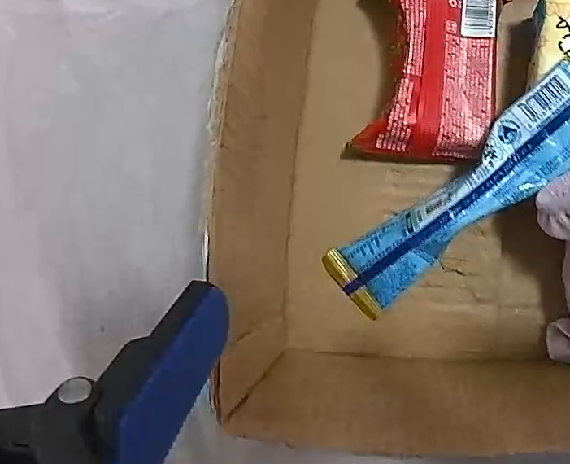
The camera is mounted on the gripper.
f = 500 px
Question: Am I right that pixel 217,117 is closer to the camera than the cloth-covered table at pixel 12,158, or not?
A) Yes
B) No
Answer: A

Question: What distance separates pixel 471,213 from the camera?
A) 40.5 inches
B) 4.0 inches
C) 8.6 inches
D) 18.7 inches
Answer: C

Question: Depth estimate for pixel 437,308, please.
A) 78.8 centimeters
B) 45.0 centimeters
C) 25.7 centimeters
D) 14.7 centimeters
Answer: C

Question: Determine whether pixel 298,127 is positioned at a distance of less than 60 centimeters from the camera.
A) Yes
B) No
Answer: A

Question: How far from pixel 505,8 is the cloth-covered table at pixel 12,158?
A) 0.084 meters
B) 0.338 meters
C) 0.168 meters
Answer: B

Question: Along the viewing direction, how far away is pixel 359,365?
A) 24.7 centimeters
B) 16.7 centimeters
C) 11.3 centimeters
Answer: A

